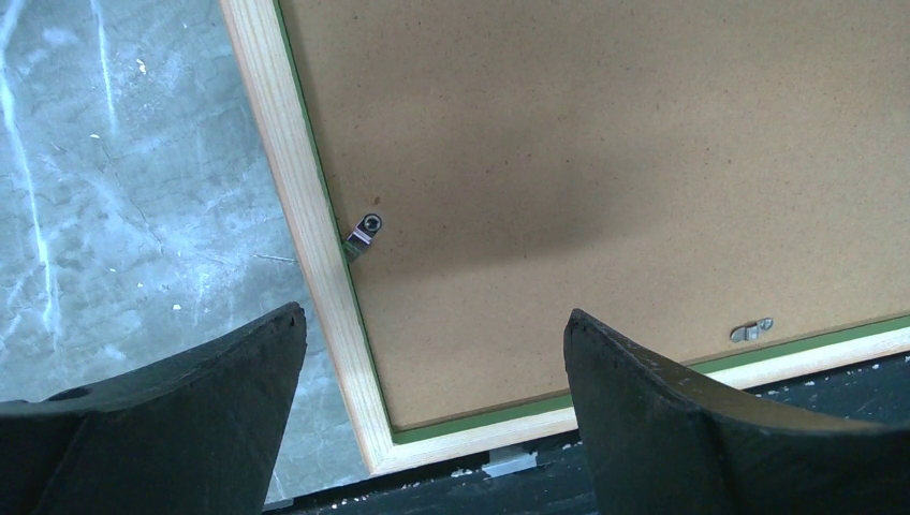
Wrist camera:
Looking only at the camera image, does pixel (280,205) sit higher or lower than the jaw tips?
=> Higher
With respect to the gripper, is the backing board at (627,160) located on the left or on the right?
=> Right
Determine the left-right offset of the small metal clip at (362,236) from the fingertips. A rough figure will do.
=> 3 centimeters to the left
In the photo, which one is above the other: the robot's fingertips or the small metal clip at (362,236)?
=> The small metal clip at (362,236)
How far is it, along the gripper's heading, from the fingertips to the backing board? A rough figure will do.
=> About 7 centimeters
